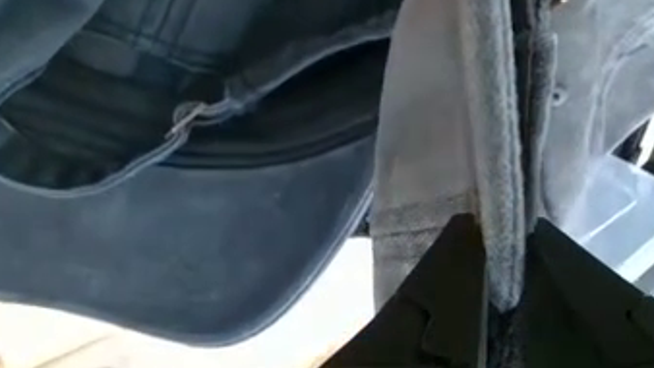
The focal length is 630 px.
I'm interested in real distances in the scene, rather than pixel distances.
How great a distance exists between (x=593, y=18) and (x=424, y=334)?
0.105m

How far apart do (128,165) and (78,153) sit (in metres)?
0.016

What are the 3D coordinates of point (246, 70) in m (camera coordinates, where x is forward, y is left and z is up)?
(0.228, 0.027, 0.040)

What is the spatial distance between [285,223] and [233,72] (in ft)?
0.192

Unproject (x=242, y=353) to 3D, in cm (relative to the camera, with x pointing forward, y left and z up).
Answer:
(40.9, 4.8, -10.3)

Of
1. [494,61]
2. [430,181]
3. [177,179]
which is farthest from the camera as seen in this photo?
[177,179]

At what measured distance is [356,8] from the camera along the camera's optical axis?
0.226 meters

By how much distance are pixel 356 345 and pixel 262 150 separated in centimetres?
17.6

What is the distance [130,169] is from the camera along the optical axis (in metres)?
0.229

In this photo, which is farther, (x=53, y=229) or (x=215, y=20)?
(x=53, y=229)

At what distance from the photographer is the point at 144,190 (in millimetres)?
248

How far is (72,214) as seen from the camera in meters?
0.249

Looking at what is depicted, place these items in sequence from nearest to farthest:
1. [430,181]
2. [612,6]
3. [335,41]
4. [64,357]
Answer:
[430,181], [612,6], [335,41], [64,357]

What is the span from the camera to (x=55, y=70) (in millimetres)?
227

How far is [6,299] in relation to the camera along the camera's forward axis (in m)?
0.265

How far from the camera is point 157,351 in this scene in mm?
354

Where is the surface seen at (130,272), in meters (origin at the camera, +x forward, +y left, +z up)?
(0.263, 0.073, -0.033)

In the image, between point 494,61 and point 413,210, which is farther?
point 413,210

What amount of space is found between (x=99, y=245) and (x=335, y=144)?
99mm

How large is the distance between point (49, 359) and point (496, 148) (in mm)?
277

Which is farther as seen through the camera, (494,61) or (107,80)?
(107,80)

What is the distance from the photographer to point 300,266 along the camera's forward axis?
0.244 meters

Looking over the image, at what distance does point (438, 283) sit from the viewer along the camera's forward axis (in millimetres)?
78
